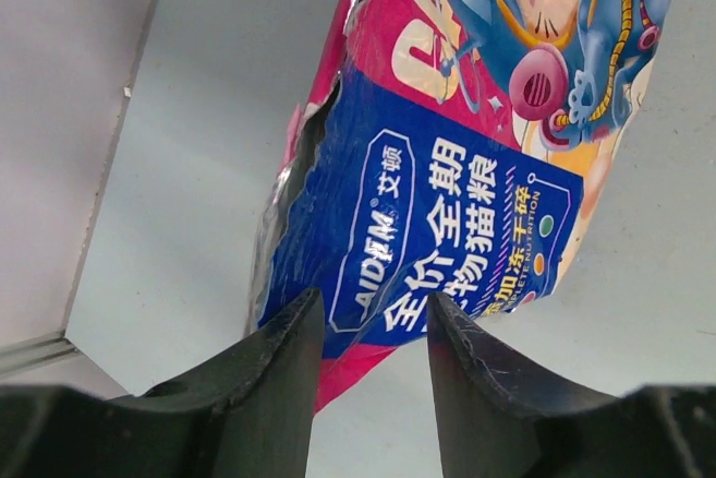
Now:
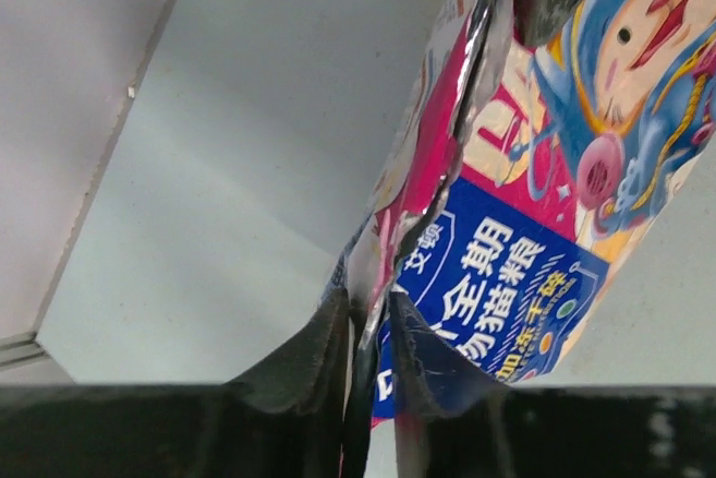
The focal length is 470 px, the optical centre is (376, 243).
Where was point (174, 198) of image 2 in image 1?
[176, 186]
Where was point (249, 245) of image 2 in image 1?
[248, 221]
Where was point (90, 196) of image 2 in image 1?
[100, 196]
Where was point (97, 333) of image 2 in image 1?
[119, 324]
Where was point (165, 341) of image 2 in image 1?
[181, 323]
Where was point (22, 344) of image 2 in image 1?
[53, 342]
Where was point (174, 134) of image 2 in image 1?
[170, 126]
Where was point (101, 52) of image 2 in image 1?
[95, 56]
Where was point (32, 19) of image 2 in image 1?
[26, 28]
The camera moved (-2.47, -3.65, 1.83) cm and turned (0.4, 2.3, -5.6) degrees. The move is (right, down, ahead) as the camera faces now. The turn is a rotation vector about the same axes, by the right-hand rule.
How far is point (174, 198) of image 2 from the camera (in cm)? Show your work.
Same point in image 1: (176, 186)
Lens distortion: small
With the camera's turn undone = (176, 186) rotated by (-0.4, -2.3, 5.6) degrees = (160, 168)
Parallax in y = 168 - 198 = -30 px
Pixels from centre = 168 - 243 = -75 px
Depth = (focal length × move down - pixels from centre × move ahead) / parallax = (470 × (-3.65) - (-75) × 1.83) / (-30) = (-1715.5 - (-137.25)) / (-30) = -1578.25 / (-30) = 52.6 cm
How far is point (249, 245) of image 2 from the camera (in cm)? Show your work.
Same point in image 1: (248, 221)
Lens distortion: small
With the camera's turn undone = (248, 221) rotated by (-0.4, -2.3, 5.6) degrees = (230, 211)
Parallax in y = 211 - 245 = -34 px
Pixels from centre = 211 - 243 = -32 px
Depth = (focal length × move down - pixels from centre × move ahead) / parallax = (470 × (-3.65) - (-32) × 1.83) / (-34) = (-1715.5 - (-58.56)) / (-34) = -1656.94 / (-34) = 48.7 cm
